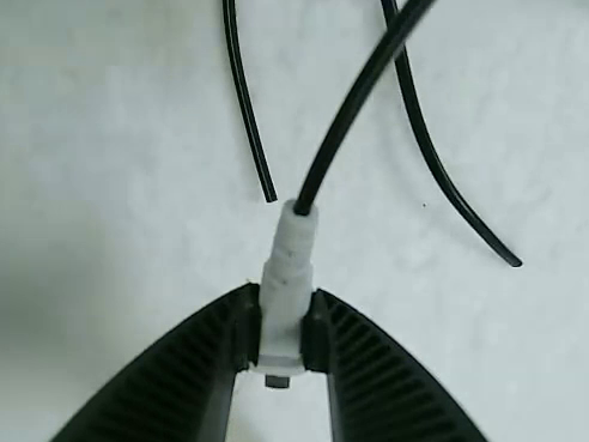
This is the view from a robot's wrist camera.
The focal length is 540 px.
What's the length of the vector from the spot at (156,298) to the table seen at (59,131)?
approx 8.2 cm
Could you estimate how far the white plug seen at (291,244) is from the camera?
It's roughly 12.1 cm from the lens.
Say the depth of the table seen at (59,131).
Its depth is about 22.1 cm.
is the spot at (156,298) more distant from the lens than the spot at (79,42)
yes
What distance is the spot at (347,380) from the camera at?
Its depth is about 10.1 cm.
Where along the depth axis is the spot at (151,109), counting from the camera?
The spot at (151,109) sits about 21.9 cm away.
How far would I have to move to get from the white plug seen at (291,244) to the spot at (79,42) in a straight line?
Straight line: 14.3 cm.
How far does the camera sit from the spot at (481,188)?
I'd estimate 22.9 cm.
